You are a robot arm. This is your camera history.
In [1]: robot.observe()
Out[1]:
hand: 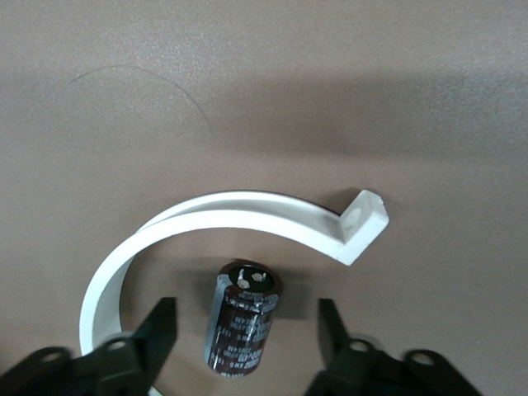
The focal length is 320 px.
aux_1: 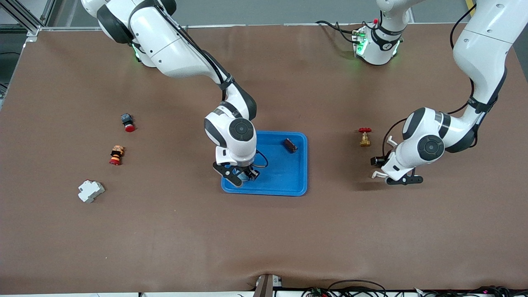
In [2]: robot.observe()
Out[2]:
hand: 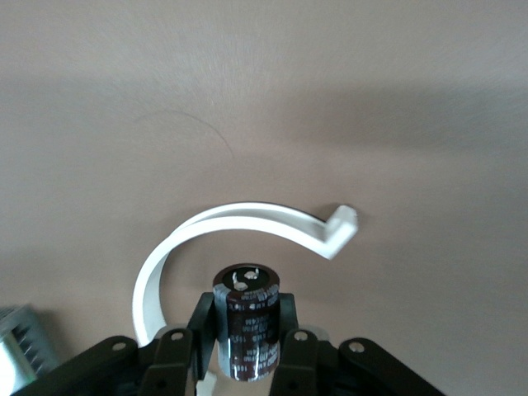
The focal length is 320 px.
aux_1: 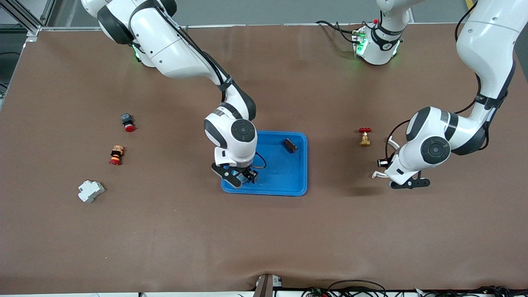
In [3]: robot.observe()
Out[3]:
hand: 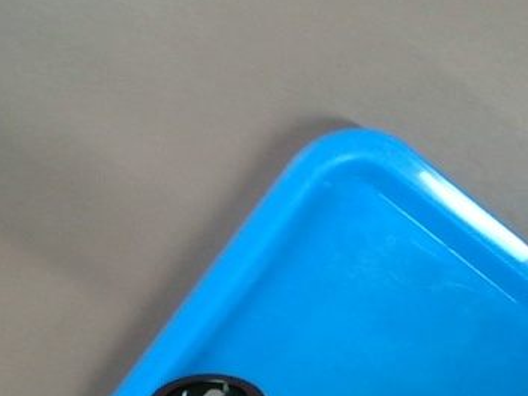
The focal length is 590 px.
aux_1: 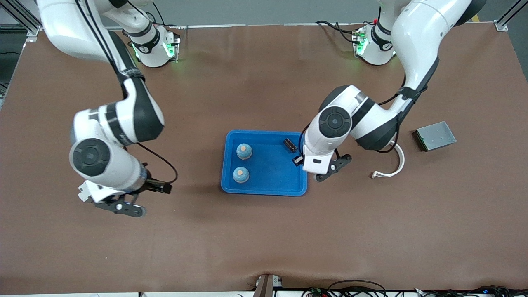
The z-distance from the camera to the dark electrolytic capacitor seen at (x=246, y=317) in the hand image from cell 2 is 5.2 inches.
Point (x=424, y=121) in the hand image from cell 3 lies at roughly 11.7 inches from the camera.
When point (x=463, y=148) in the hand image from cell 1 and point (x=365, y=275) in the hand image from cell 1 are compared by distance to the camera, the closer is point (x=463, y=148) in the hand image from cell 1.
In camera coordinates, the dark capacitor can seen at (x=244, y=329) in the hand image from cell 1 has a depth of 5.4 inches.
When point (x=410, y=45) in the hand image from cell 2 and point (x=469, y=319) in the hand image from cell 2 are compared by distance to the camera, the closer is point (x=410, y=45) in the hand image from cell 2.
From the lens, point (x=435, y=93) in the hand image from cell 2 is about 6.6 inches away.
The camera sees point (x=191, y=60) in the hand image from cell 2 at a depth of 7.1 inches.
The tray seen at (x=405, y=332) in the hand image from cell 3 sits 12.1 inches from the camera.
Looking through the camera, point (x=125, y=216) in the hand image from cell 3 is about 11.9 inches away.
